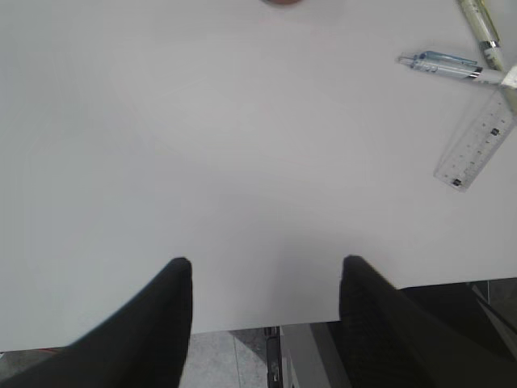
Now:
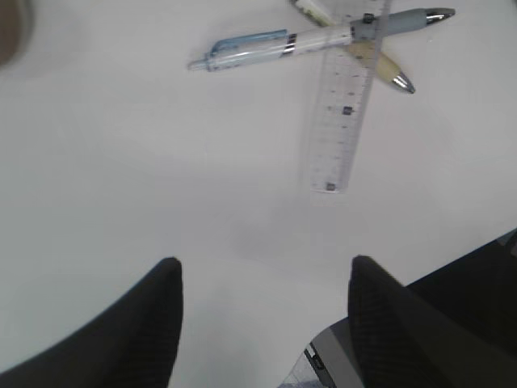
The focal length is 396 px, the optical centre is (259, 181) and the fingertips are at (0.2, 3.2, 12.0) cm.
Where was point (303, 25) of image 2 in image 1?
[483, 66]
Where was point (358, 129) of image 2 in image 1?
[496, 148]
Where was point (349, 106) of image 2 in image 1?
[497, 129]
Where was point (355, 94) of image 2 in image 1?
[505, 123]
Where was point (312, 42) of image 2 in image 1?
[490, 77]
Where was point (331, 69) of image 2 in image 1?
[496, 99]
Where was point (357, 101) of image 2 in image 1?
[504, 127]
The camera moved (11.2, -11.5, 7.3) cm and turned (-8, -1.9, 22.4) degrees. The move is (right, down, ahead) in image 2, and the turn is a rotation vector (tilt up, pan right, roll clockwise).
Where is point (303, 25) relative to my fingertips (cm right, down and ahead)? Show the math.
Match in image 1: (483, 66)
Lens distortion: small
With the camera's turn undone = (483, 66) rotated by (8, 1.9, -22.4) degrees = (439, -87)
Parallax in x = 439 - 303 = 136 px
Pixels from centre = 439 - 259 = 180 px
Depth = (focal length * move right - pixels from centre * move ahead) / parallax = (396 * 11.2 - 180 * 7.3) / 136 = (4435.2 - 1314) / 136 = 3121.2 / 136 = 22.9 cm
Right of the camera = (x - centre x) * depth / focal length = (303 - 259) * 22.9 / 396 = 2.5 cm
Down from the camera = (y - centre y) * depth / focal length = (25 - 181) * 22.9 / 396 = -9.0 cm
Offset = (right, down, depth) - fingertips = (2.5, -9.0, 22.9) - (0.2, 3.2, 12.0) = (2.3, -12.2, 10.9) cm
Between the fingers? no
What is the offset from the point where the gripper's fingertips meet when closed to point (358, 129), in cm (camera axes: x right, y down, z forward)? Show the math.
Match in image 1: (496, 148)
Lens distortion: small
With the camera's turn undone = (496, 148) rotated by (8, 1.9, -22.4) degrees = (480, -5)
Parallax in y = -5 - 129 = -134 px
Pixels from centre = -5 - 181 = -186 px
Depth = (focal length * move down - pixels from centre * move ahead) / parallax = (396 * (-11.5) - (-186) * 7.3) / (-134) = (-4554 - (-1357.8)) / (-134) = -3196.2 / (-134) = 23.9 cm
Right of the camera = (x - centre x) * depth / focal length = (358 - 259) * 23.9 / 396 = 6.0 cm
Down from the camera = (y - centre y) * depth / focal length = (129 - 181) * 23.9 / 396 = -3.1 cm
Offset = (right, down, depth) - fingertips = (6.0, -3.1, 23.9) - (0.2, 3.2, 12.0) = (5.8, -6.3, 11.9) cm
Between the fingers? no
